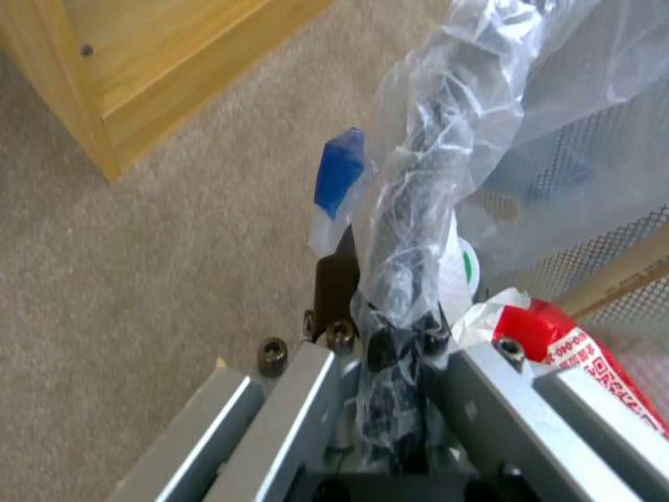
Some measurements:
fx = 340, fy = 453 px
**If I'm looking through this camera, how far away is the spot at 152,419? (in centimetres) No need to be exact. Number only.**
38

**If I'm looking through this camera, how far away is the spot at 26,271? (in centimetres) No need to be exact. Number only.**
39

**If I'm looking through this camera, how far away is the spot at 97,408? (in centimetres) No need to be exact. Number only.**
37

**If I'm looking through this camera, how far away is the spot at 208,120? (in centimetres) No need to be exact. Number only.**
52

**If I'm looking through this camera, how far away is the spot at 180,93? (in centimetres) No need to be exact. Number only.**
46

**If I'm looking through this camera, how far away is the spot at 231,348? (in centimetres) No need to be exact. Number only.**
43

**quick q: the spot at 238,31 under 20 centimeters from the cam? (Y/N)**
N

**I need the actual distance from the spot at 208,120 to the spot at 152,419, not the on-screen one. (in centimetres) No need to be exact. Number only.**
32

